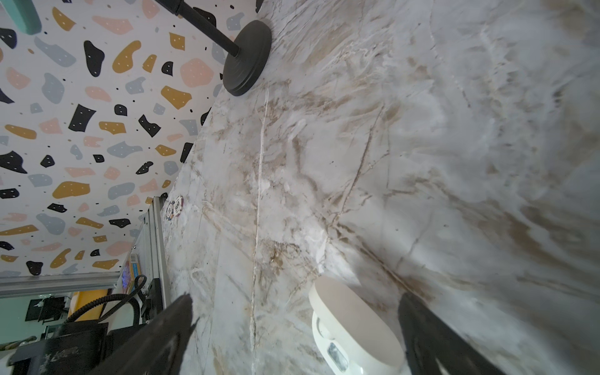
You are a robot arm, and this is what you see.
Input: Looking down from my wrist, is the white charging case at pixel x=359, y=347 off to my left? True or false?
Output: false
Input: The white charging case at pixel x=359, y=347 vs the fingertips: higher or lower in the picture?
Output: lower
